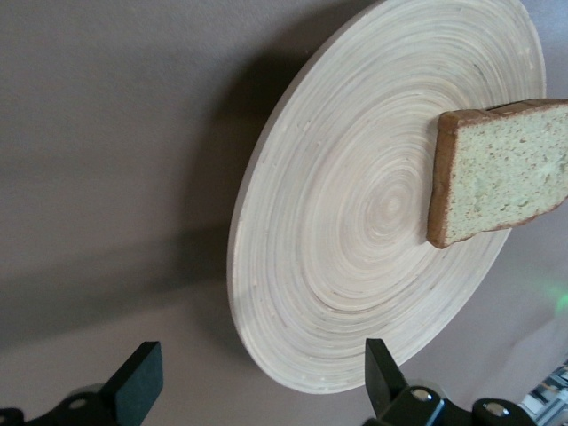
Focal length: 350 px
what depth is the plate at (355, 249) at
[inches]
10.6 inches, roughly.
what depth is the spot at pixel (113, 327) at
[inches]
7.8 inches, roughly.
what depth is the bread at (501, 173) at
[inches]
10.8 inches, roughly.
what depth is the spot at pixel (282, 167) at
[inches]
7.0 inches, roughly.
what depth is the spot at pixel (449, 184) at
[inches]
10.5 inches, roughly.
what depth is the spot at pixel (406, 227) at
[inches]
11.5 inches, roughly.
